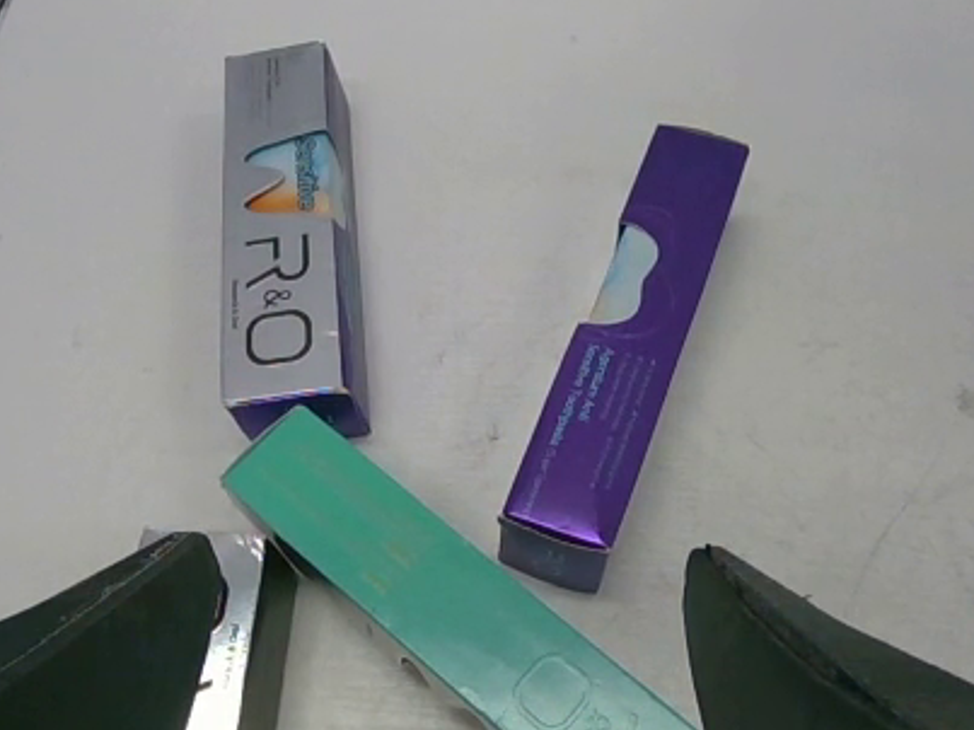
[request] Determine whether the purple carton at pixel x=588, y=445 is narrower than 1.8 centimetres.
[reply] No
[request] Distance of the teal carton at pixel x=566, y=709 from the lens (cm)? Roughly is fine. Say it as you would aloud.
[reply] Twenty-nine centimetres
